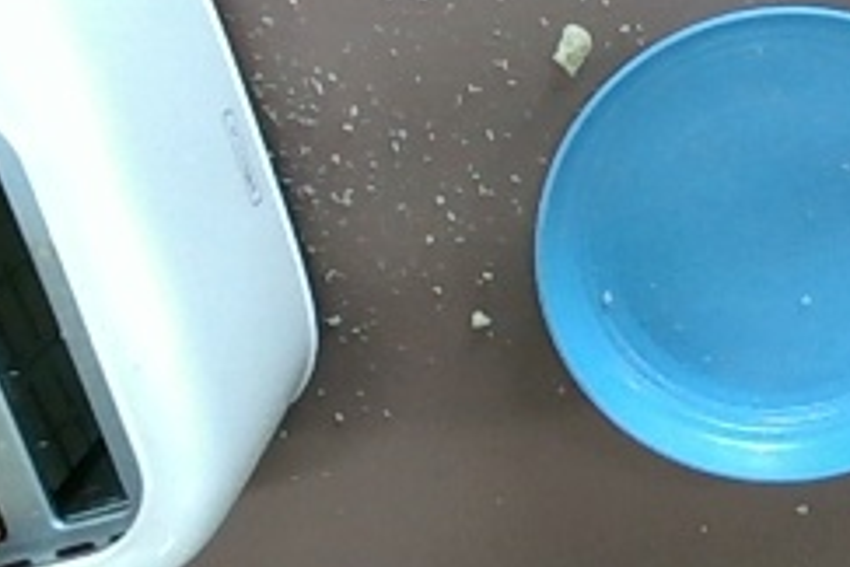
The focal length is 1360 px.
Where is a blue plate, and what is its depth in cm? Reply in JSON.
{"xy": [785, 243], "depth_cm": 55.6}
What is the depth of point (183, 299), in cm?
42.2
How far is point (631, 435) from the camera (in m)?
0.583
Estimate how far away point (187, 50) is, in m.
0.487
